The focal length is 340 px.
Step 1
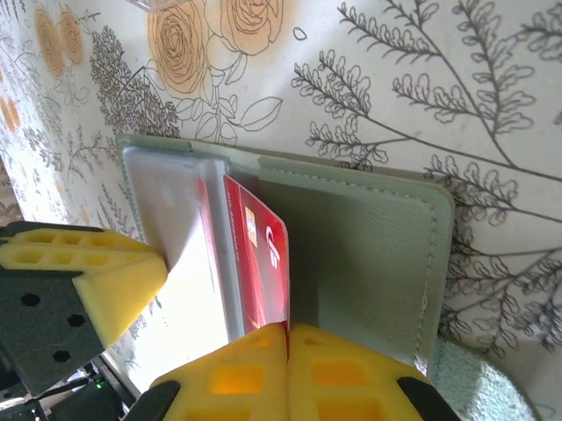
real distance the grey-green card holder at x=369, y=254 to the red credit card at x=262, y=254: 3.5 cm.
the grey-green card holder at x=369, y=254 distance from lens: 9.1 cm.
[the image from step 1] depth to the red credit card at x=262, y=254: 11.0 cm.
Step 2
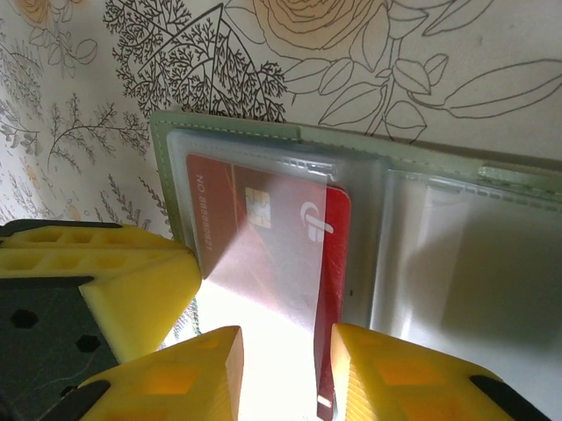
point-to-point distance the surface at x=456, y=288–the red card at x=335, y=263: 2.7 cm.
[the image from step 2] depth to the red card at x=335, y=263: 8.5 cm.
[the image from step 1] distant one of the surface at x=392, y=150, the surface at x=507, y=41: The surface at x=392, y=150.
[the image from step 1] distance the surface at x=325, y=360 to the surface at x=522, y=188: 5.2 cm.
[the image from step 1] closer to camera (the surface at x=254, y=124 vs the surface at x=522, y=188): The surface at x=522, y=188.
